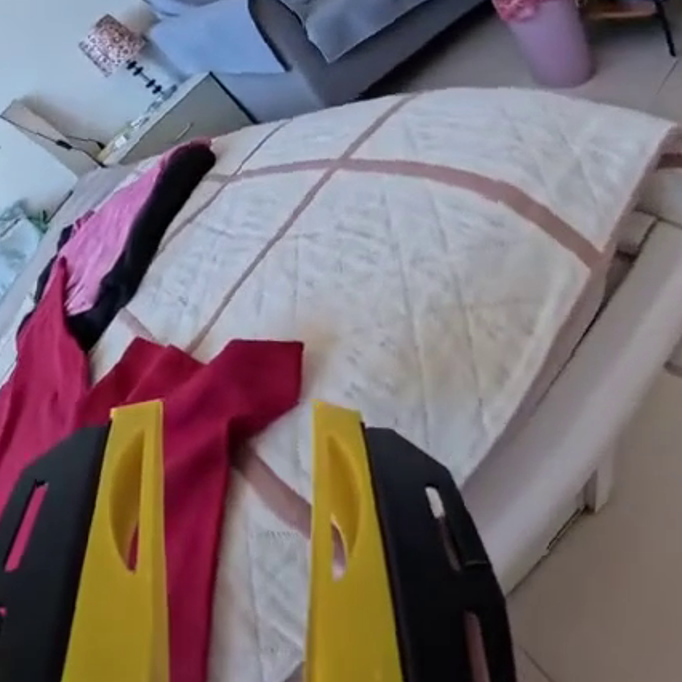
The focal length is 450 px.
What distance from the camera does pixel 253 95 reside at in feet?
6.043

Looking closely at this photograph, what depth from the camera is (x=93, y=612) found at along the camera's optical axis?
0.177ft

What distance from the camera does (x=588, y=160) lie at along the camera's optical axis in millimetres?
223

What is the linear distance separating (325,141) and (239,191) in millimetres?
100

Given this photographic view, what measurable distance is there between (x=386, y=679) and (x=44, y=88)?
2479mm

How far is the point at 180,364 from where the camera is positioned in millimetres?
266

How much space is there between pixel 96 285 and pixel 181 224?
0.360 feet

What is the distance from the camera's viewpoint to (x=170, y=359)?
271 mm

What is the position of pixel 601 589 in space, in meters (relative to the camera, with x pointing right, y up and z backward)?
(0.407, -0.328, -0.547)

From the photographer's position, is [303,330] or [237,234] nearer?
[303,330]

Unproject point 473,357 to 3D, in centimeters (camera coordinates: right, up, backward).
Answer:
(6.0, -0.6, -20.3)

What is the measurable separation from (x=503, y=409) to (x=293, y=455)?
98 millimetres

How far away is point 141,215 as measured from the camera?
0.465 meters

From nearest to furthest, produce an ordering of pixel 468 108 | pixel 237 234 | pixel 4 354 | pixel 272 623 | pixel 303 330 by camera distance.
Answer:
pixel 272 623 → pixel 303 330 → pixel 468 108 → pixel 237 234 → pixel 4 354

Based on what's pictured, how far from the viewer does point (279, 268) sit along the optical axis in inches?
10.82

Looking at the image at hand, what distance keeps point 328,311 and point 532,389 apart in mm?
105

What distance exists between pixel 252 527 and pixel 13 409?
1.528 ft

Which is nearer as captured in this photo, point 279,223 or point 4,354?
point 279,223

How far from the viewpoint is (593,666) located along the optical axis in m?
0.480

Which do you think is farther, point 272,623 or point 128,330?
point 128,330

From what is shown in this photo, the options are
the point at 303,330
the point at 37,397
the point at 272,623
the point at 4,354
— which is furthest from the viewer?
the point at 4,354

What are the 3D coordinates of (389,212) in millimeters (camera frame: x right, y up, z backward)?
(29, 72, -254)

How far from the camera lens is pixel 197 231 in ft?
1.374
